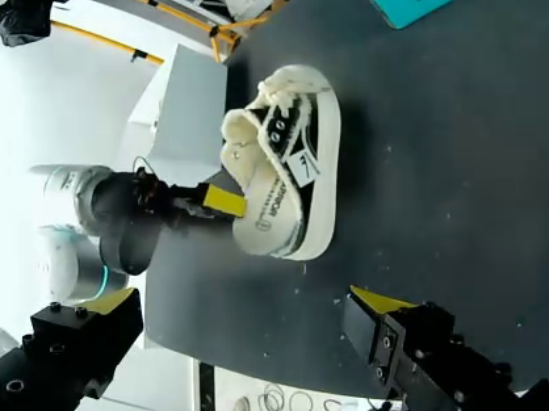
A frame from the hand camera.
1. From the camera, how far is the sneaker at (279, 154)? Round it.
around 11 inches
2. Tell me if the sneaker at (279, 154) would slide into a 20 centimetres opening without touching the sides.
yep
